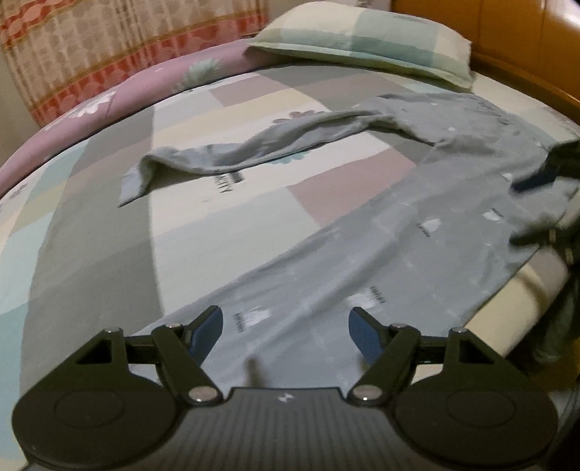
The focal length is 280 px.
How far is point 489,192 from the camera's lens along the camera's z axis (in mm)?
284

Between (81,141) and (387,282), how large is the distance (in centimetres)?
97.8

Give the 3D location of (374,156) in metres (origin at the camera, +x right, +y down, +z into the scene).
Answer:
(0.116, -0.109, 0.363)

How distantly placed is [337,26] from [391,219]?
0.72 m

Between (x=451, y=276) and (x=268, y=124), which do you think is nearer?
(x=451, y=276)

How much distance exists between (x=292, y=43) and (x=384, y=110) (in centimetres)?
48.6

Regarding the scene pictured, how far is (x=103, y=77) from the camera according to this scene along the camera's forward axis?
5.394 feet

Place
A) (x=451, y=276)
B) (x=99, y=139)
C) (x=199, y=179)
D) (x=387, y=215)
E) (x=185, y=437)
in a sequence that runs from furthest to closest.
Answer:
(x=99, y=139)
(x=199, y=179)
(x=387, y=215)
(x=451, y=276)
(x=185, y=437)

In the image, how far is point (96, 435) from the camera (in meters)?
0.04

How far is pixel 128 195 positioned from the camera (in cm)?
37.3

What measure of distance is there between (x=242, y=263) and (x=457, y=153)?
0.33m

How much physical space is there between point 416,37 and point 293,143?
55.0 cm

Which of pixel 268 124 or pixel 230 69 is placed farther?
pixel 230 69

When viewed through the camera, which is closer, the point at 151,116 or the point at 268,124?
the point at 268,124

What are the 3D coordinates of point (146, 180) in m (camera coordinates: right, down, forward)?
(-0.209, -0.082, 0.366)

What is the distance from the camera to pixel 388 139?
0.39m

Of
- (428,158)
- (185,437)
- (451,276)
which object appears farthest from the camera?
(428,158)

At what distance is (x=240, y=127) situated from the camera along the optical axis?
487 mm

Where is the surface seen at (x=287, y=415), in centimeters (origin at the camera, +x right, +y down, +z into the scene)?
(0.0, 4.0, 5.4)

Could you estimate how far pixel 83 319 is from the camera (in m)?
0.23

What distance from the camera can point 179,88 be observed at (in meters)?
0.77

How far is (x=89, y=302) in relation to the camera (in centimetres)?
24.8

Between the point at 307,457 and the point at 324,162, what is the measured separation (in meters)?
0.36
